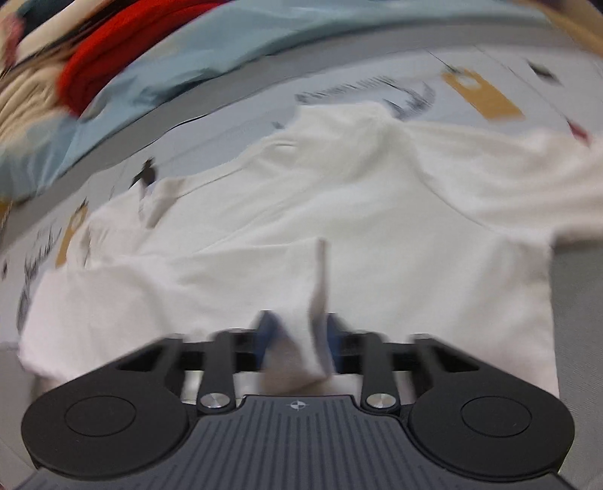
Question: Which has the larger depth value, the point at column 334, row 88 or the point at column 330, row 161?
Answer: The point at column 334, row 88, it's more distant.

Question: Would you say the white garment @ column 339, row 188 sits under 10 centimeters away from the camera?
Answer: no

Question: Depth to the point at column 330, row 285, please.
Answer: Close to 18.3 centimeters.

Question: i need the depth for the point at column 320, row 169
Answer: Roughly 24.6 centimeters from the viewpoint.

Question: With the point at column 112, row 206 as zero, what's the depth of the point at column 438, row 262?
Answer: Looks like -13.8 centimeters.

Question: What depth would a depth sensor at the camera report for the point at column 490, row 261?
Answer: That's 15.6 centimeters.

